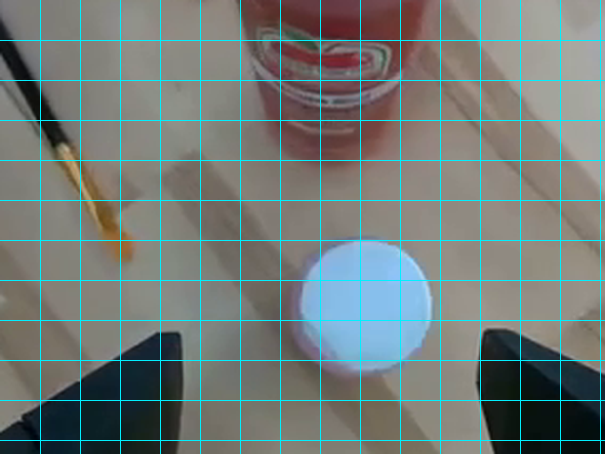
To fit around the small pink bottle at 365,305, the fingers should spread 0.028 metres.
